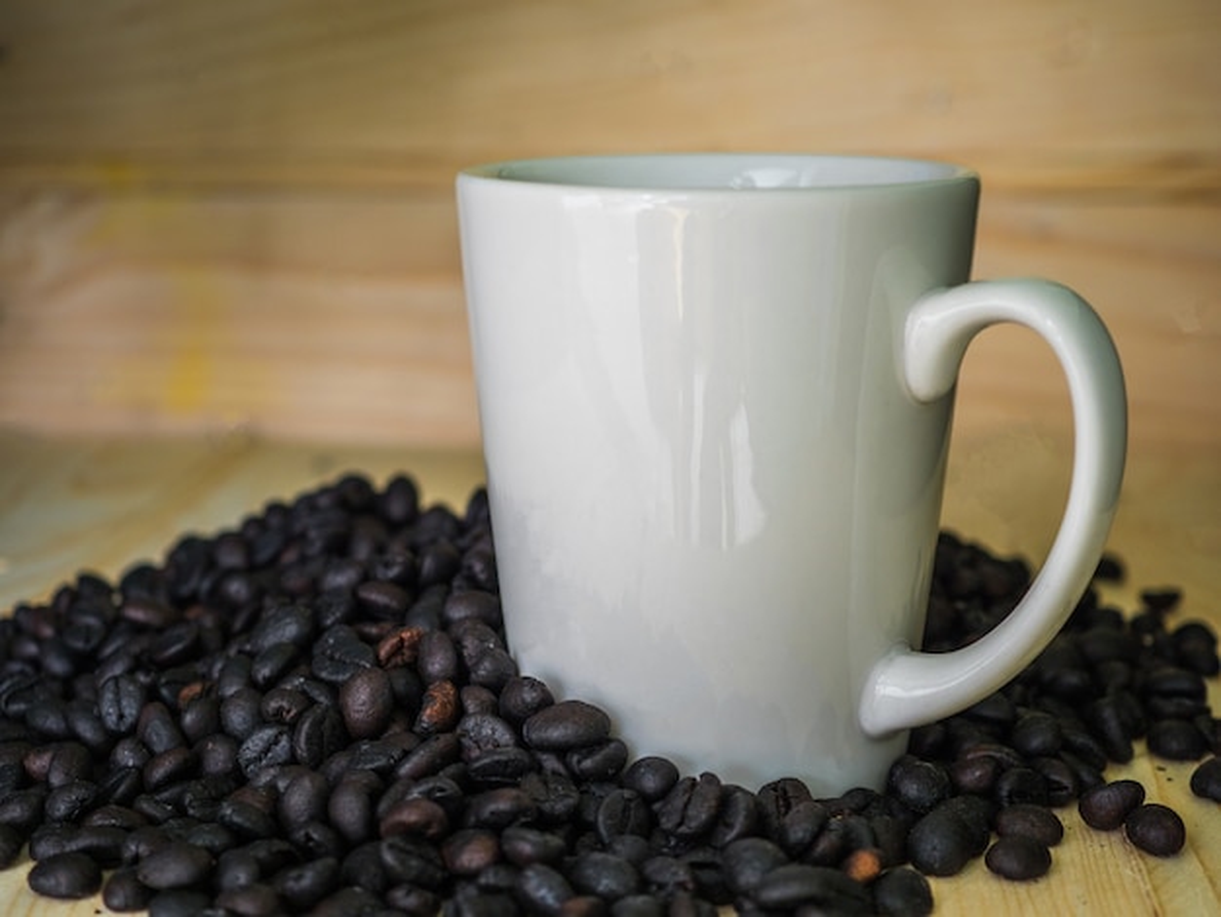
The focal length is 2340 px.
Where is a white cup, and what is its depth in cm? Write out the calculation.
Position in the image: (749, 447)
Edge pixels: (621, 160), (884, 775)
Size in the image = √((884 − 621)² + (775 − 160)²) = 669 px
Physical size ≈ 10.0 cm
Depth = focal length × physical size / size in the image = 2340 × 10.0 / 669 = 35.0 cm
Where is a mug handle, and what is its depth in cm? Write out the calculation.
Position in the image: (1085, 510)
Edge pixels: (960, 709), (1054, 283)
Size in the image = √((1054 − 960)² + (709 − 283)²) = 436 px
Physical size ≈ 6.3 cm
Depth = focal length × physical size / size in the image = 2340 × 6.3 / 436 = 33.8 cm
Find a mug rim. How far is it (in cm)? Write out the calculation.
Position in the image: (720, 172)
Edge pixels: (459, 172), (974, 172)
Size in the image = 974 − 459 = 515 px
Physical size ≈ 8.8 cm
Depth = focal length × physical size / size in the image = 2340 × 8.8 / 515 = 40.0 cm
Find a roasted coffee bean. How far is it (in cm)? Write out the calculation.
Position in the image: (566, 726)
Edge pixels: (521, 732), (609, 720)
Size in the image = √((609 − 521)² + (732 − 720)²) = 89 px
Physical size ≈ 1.3 cm
Depth = focal length × physical size / size in the image = 2340 × 1.3 / 89 = 34.2 cm
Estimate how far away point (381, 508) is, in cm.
47.5
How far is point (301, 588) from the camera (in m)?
0.425
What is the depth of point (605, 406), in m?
0.346
